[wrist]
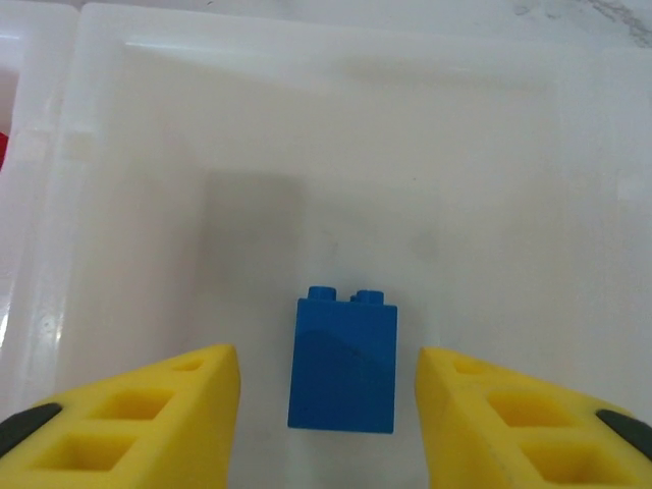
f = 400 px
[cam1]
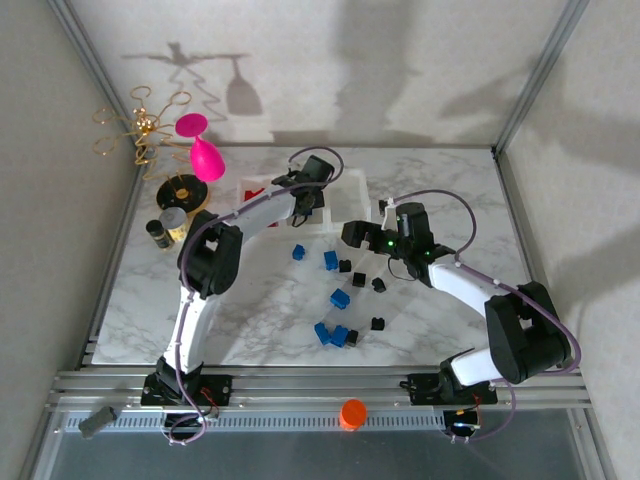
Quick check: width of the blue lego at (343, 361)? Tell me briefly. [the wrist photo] Roughly 3.1 centimeters.
